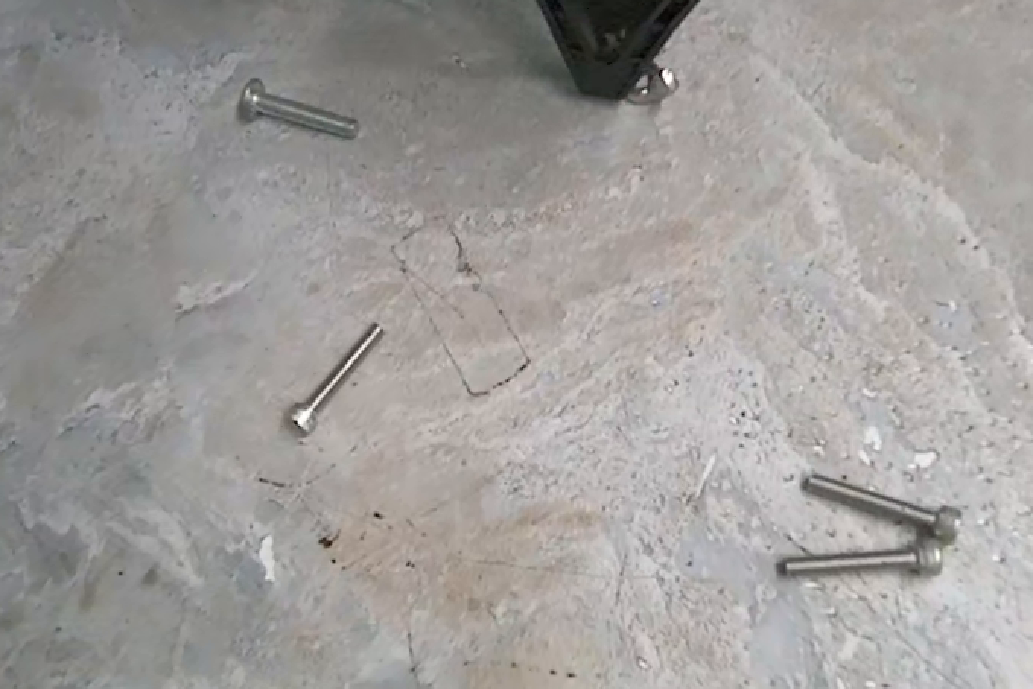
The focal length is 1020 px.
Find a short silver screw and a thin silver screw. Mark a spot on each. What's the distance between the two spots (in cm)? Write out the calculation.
Short silver screw: pixel (930, 522), depth: about 24.5 cm
Thin silver screw: pixel (301, 414), depth: about 28.2 cm
Difference in the image plane: about 16.0 cm
Depth difference = 28.2 - 24.5 = 3.7 cm
Straight-line distance = sqrt(difference in the image plane^2 + depth difference^2) = sqrt(16.0^2 + 3.7^2) = 16.4 cm
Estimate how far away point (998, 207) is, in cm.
26.9
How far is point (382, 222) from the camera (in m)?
0.299
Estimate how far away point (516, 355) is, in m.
0.278
